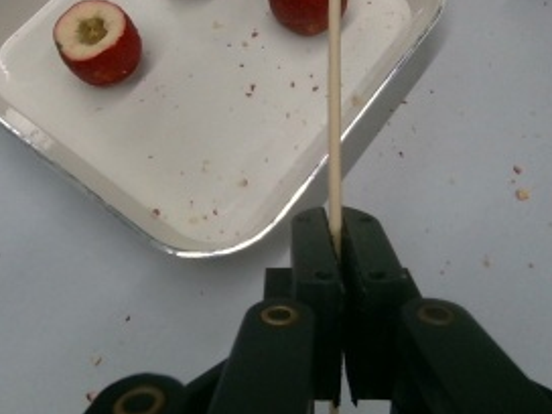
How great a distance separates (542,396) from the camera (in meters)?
0.051

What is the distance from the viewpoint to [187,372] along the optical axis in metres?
0.140

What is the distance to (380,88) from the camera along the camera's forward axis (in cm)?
14.9

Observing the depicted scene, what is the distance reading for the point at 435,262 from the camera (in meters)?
0.147

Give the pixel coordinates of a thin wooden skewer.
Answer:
(335,118)

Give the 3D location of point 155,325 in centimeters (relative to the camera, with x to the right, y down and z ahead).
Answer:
(-4.0, 3.9, 14.6)

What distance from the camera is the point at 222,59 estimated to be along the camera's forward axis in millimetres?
175

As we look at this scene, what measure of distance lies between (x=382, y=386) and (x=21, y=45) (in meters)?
0.191

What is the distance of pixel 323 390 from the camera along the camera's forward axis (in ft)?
0.251

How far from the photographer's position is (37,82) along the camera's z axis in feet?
0.582

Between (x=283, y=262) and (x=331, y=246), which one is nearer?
(x=331, y=246)

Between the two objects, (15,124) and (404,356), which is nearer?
(404,356)

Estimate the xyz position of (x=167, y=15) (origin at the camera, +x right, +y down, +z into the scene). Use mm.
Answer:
(-45, -79, 184)

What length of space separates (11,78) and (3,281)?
8.2 cm

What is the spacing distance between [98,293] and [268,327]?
0.339 feet

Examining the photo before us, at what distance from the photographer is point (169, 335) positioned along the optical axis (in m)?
0.144

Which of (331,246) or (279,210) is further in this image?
(279,210)

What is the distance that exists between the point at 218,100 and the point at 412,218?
8.4 centimetres
